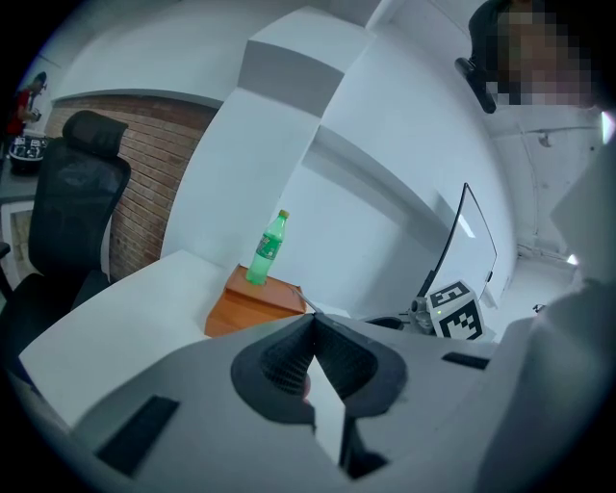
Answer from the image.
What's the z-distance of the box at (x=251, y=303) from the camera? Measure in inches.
15.2in.

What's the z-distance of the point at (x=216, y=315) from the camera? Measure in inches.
11.7in.

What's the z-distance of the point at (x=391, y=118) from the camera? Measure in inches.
21.6in.

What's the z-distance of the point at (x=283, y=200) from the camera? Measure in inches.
27.6in.

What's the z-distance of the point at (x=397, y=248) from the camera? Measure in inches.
35.0in.

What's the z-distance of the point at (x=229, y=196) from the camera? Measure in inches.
19.3in.

